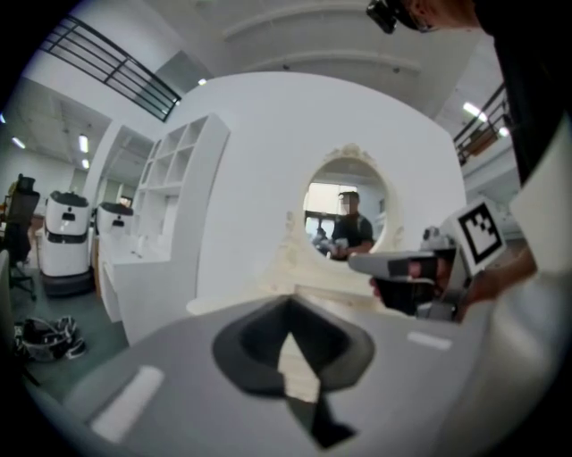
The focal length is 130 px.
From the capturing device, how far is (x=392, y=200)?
0.575 meters

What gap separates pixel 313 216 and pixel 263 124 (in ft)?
2.780

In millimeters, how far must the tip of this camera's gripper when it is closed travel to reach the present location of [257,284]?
550

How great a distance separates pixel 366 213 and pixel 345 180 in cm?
21.6

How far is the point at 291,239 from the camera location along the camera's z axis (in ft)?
2.256

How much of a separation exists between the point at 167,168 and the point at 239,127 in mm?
805

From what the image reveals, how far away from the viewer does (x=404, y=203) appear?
563mm

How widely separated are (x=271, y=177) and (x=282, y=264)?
1.733ft

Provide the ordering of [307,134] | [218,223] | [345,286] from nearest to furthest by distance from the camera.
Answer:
1. [345,286]
2. [307,134]
3. [218,223]

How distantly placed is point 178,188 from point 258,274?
0.848m

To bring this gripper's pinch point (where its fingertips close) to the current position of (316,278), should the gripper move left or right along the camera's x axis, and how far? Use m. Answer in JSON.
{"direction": "right", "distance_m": 0.139}

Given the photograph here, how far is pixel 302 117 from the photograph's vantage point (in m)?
0.803

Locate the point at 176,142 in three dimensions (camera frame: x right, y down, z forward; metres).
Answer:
(-1.126, -0.882, 1.002)

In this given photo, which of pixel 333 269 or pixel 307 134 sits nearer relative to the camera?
pixel 333 269

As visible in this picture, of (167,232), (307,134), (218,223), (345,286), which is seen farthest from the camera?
(167,232)

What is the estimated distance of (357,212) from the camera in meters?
0.656

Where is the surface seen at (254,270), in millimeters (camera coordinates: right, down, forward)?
(-193, 246, 764)

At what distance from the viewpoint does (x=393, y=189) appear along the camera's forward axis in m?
0.578

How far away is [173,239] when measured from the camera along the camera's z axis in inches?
27.68

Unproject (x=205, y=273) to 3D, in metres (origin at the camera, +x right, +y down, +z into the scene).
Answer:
(-0.604, 0.333, 0.878)

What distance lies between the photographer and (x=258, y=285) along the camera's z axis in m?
0.593

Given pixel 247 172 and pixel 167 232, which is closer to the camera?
pixel 247 172

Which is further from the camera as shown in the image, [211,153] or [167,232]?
[167,232]

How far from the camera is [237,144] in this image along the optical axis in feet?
3.097

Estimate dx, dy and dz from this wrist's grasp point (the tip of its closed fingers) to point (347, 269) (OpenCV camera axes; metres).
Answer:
(0.281, 0.142, 0.492)

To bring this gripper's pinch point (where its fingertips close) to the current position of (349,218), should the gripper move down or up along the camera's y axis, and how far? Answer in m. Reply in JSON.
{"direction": "up", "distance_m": 0.107}

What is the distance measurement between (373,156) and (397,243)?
1.601 feet
